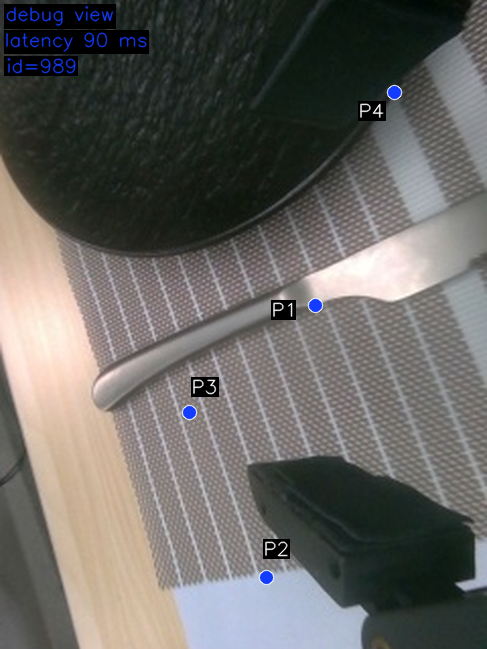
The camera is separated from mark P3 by 7.3 inches.
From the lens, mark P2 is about 6.6 inches away.
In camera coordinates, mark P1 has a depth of 6.2 inches.
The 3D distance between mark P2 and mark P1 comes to 4.2 inches.
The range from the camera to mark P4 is 5.7 inches.
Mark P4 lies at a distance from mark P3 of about 5.5 inches.
